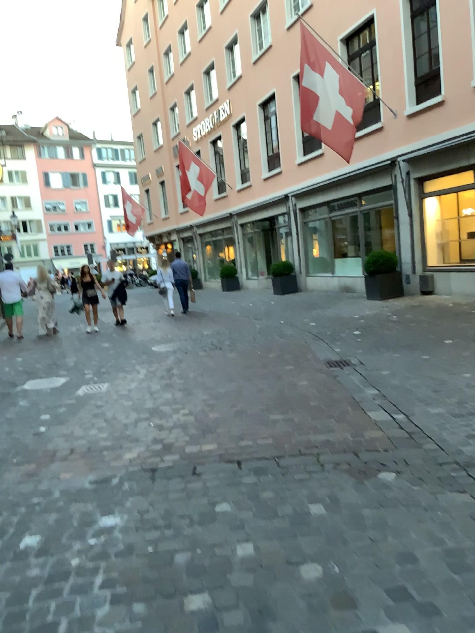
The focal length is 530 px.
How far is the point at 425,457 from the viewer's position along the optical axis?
3176mm

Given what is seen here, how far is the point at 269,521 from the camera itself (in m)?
2.52

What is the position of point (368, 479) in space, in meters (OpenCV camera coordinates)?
(0.73, 0.94, 2.92)

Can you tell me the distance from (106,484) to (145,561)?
0.98 metres

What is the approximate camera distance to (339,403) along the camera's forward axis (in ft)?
14.5

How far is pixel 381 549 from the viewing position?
2.22 meters

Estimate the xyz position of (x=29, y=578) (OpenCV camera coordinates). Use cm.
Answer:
(-88, 114, 224)

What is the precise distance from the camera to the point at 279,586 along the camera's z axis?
2.01m

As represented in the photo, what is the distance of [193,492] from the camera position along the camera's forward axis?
9.64ft

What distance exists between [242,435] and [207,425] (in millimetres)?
417

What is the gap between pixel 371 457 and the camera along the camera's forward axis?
3.23 m

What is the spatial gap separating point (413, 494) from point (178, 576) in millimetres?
1286

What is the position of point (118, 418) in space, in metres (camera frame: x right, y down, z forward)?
(-1.03, 0.95, 4.62)

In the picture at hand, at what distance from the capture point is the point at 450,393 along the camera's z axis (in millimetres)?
4363

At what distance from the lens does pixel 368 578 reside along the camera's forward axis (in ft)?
6.64

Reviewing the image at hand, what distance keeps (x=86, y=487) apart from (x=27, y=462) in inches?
32.1
